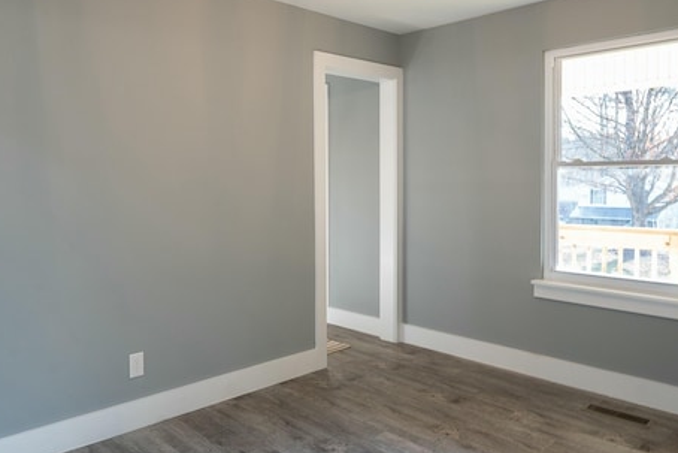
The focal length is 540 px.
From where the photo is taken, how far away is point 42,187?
252cm

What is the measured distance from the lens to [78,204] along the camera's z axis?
2649mm

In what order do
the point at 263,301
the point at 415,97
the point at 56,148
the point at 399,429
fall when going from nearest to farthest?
the point at 56,148 < the point at 399,429 < the point at 263,301 < the point at 415,97

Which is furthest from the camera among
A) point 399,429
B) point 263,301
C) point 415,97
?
point 415,97

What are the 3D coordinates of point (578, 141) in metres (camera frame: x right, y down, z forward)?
(1.57, -0.56, 3.70)

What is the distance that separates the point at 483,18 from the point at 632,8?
97 centimetres

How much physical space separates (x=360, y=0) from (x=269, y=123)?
1012 mm

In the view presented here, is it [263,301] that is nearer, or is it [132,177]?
[132,177]

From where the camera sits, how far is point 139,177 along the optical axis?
2.88 metres

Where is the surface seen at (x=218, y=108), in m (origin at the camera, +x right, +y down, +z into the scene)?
(-0.74, -0.73, 3.24)

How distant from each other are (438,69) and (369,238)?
1516 millimetres

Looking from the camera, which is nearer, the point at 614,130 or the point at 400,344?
the point at 614,130

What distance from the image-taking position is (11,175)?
2.42 m

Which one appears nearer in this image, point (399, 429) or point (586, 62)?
point (399, 429)

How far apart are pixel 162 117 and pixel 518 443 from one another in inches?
103

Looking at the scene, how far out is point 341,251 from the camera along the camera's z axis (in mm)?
5041

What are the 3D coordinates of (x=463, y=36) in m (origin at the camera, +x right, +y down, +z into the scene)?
(0.93, -1.43, 4.15)

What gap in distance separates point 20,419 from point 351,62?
124 inches

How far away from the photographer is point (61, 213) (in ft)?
8.50

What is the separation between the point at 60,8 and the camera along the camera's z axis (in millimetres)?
2553

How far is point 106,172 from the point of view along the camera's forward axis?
275 cm

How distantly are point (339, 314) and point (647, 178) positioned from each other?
2.75m

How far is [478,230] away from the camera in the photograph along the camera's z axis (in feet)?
13.6
